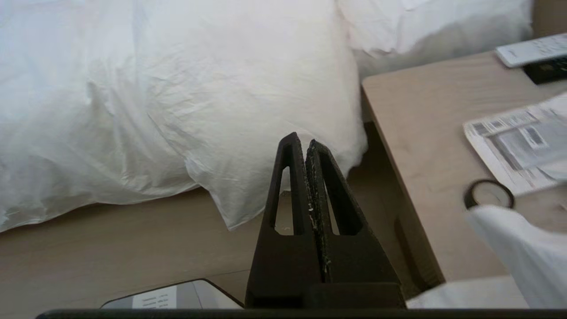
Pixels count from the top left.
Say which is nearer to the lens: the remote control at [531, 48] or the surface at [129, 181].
Going with the remote control at [531, 48].
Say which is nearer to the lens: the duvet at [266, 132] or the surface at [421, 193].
Going with the surface at [421, 193].
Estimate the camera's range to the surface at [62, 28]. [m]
Approximately 0.616 metres.
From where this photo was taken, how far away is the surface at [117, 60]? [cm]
Its depth is about 56.9 centimetres.
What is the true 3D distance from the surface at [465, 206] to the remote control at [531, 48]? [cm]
About 36.6 centimetres apart.
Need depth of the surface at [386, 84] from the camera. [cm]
Close to 55.1 centimetres.
